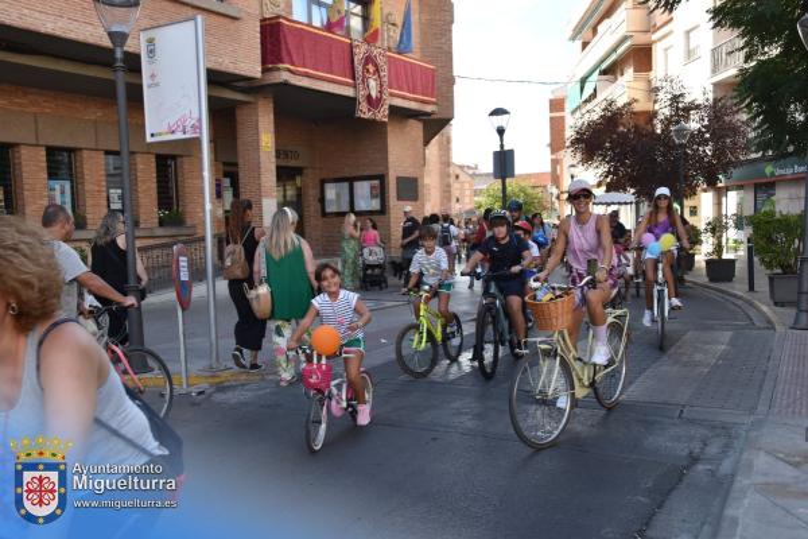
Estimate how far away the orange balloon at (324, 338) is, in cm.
521.5
